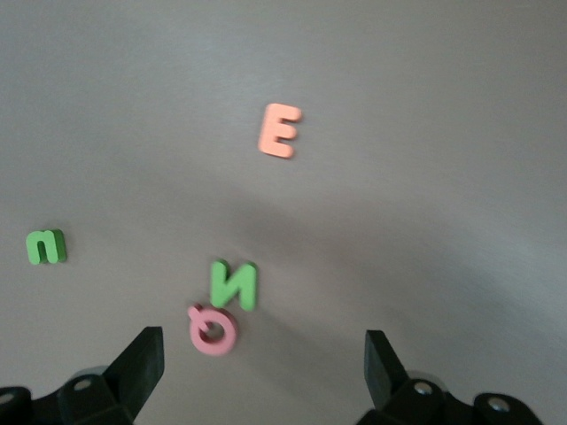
<question>For a person facing the camera, which one is on their left, the small green letter at (44, 243) or the pink letter at (204, 316)?</question>
<answer>the pink letter</answer>
<question>Suppose a robot labels objects in order along a horizontal pass, and the small green letter at (44, 243) gets a later label than the pink letter at (204, 316). Did it start at the left or right?</question>
<answer>right</answer>
